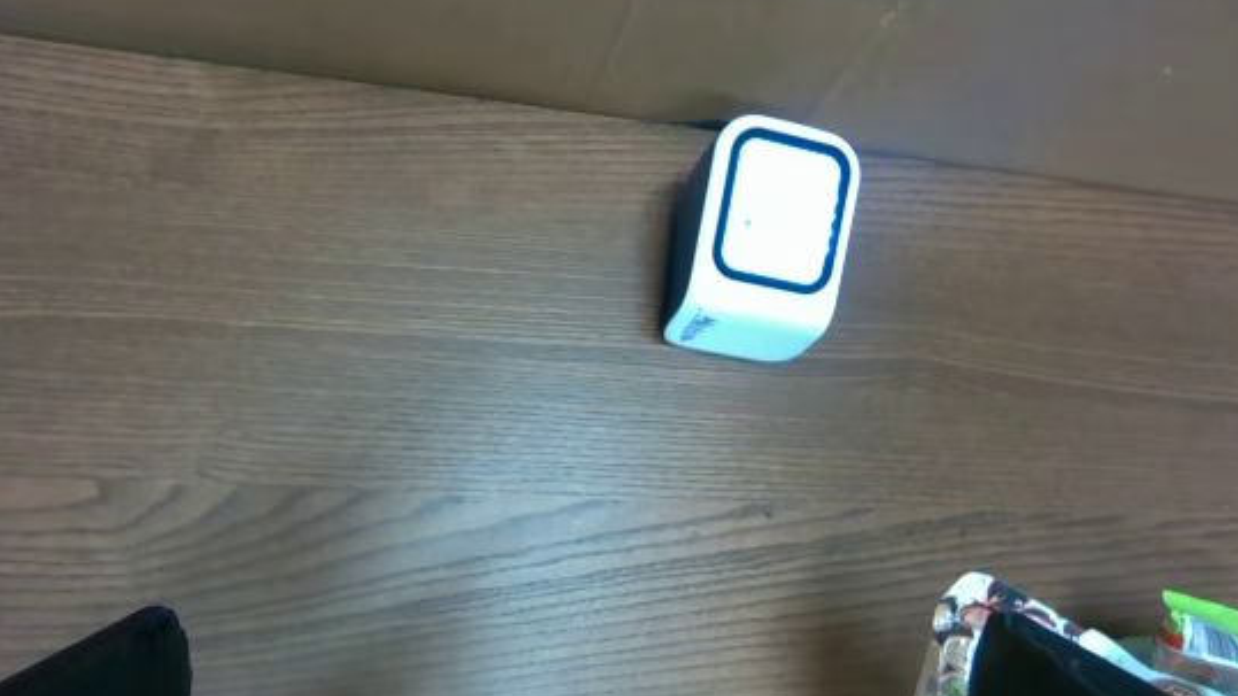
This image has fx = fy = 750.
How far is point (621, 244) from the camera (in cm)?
47.9
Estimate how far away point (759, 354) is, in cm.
46.5
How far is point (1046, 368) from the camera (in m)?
0.526
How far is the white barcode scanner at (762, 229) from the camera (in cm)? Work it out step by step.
True size: about 13.6 cm
Opposite edges: (737, 355), (784, 123)
Size in the image = sqrt((784 - 737)^2 + (355 - 123)^2) = 237 px
Distance = focal length * true size / size in the image = 750 * 13.6 / 237 = 43.0 cm
